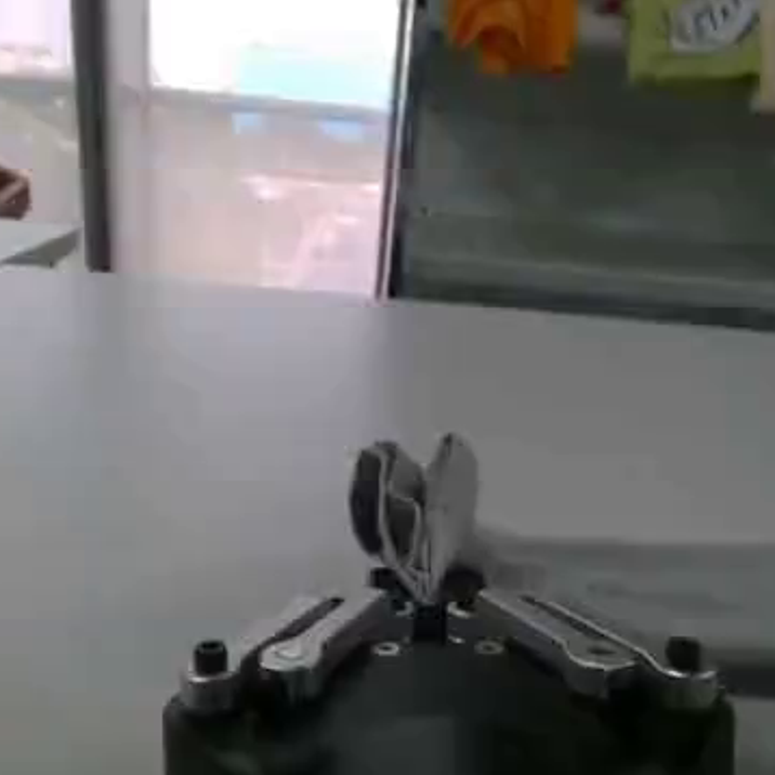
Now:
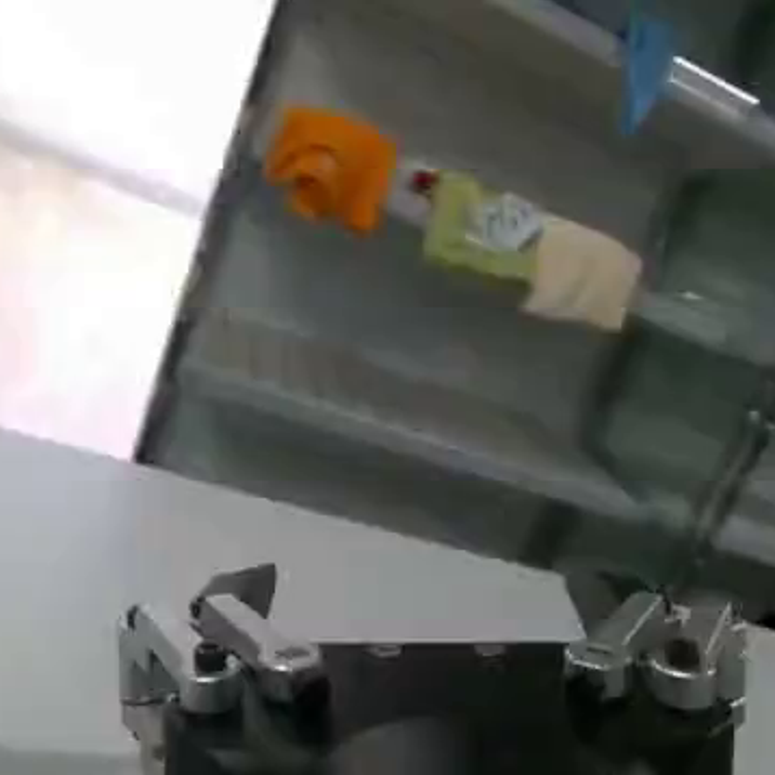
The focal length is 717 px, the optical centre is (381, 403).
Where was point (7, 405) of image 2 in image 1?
hidden
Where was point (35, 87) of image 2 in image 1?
[208, 50]
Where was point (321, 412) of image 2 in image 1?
[550, 274]
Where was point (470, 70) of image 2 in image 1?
out of view
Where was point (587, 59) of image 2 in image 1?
out of view
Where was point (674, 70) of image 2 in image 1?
out of view
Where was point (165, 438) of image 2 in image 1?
hidden
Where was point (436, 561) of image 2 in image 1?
[739, 340]
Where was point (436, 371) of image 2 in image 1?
[653, 221]
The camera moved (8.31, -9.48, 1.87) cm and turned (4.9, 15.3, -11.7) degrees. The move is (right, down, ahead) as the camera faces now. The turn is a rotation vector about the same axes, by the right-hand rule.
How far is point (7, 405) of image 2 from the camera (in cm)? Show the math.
In image 1: hidden, so can't triangulate
Depth ≈ 167.0 cm
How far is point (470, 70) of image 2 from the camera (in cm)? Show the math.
In image 1: out of view, so can't triangulate
Depth ≈ 144.1 cm
